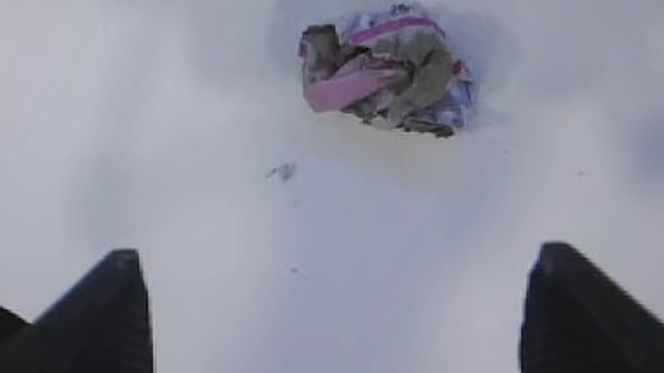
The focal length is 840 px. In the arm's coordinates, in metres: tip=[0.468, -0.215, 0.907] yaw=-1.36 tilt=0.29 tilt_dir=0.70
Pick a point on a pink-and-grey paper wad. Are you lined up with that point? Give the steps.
Pink-and-grey paper wad: at (381, 71)
Where the gripper would land: (375, 126)
Offset right in the image ≈ 0.001 m
Offset up in the image ≈ 0.014 m
Image right, in the arm's axes = (cos(yaw), sin(yaw)) = (cos(-1.36), sin(-1.36)) = (0.209, -0.978)
Image up, in the arm's axes = (-sin(yaw), cos(yaw)) = (0.978, 0.209)
Move = offset right × image right + offset up × image up = 0.001 × (0.209, -0.978) + 0.014 × (0.978, 0.209) = (0.014, 0.002) m
New position = tip + move = (0.468, -0.215) + (0.014, 0.002) = (0.482, -0.213) m
Distance to move = √(0.014² + 0.002²) = 0.014 m
Lined up (within 0.02 m)? 0.014 < 0.02, so yes
